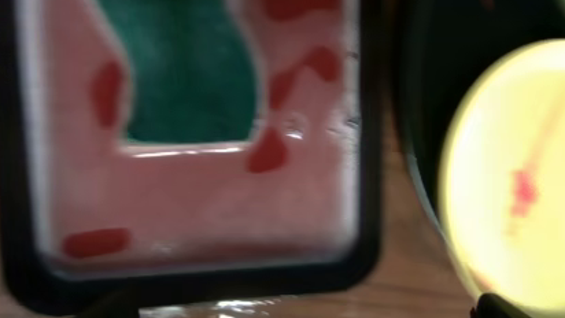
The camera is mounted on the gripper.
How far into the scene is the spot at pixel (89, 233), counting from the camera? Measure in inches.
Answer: Approximately 9.7 inches.
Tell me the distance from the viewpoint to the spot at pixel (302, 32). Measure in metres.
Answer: Approximately 0.252 metres.
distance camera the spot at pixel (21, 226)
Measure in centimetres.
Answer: Approximately 23.0 centimetres.
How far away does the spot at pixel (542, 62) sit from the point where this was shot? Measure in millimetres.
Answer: Approximately 270 millimetres.
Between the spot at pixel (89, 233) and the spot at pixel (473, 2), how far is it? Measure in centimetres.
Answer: Approximately 26.0 centimetres.
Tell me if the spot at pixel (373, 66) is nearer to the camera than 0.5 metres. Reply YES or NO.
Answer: YES.
